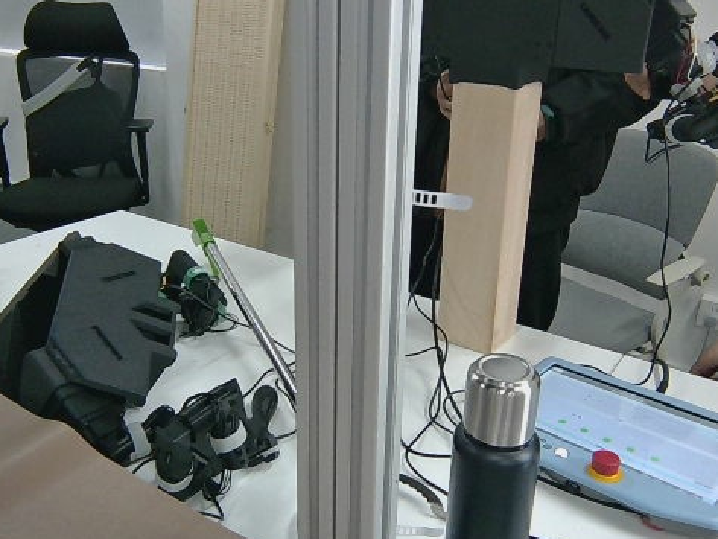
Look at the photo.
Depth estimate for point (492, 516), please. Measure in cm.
56.8 centimeters from the camera.

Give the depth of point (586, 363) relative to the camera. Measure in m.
It's 1.041 meters away.

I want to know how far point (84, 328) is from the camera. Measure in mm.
It's 818 millimeters away.

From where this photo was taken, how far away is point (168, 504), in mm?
The depth is 603 millimeters.

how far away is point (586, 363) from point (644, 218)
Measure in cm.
approx 112.2 centimeters

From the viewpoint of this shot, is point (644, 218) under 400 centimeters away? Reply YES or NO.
YES

